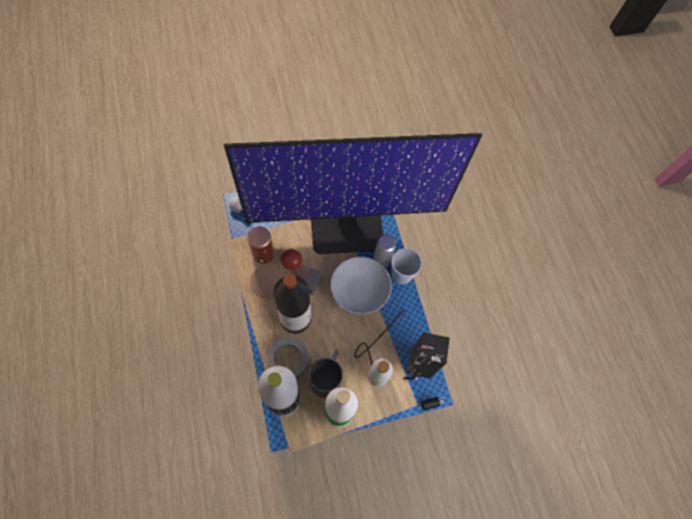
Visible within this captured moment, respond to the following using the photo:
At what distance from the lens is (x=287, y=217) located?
148.2 centimetres

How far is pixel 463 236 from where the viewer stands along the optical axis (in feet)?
7.488

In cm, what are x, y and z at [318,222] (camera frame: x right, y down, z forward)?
(-8.3, -11.5, 158.0)

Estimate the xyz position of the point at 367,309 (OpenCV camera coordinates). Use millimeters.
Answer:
(63, 144, 1466)

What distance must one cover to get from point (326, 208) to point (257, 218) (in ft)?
0.666

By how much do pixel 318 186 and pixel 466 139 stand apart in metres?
0.390

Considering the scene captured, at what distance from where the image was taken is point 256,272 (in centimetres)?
151.0

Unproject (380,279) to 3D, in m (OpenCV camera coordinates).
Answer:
(0.103, 0.058, 1.506)

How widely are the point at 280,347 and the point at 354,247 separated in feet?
1.234

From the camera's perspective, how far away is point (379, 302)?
1.475m

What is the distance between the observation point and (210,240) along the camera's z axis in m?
2.214

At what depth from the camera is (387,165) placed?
50.47 inches

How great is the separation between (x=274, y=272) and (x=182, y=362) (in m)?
0.744

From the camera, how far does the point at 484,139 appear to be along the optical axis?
8.204 feet

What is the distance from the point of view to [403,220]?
230.1 centimetres

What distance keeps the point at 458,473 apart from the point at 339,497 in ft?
1.487

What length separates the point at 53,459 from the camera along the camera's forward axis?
1.840m

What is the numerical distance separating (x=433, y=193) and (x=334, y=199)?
0.911 ft
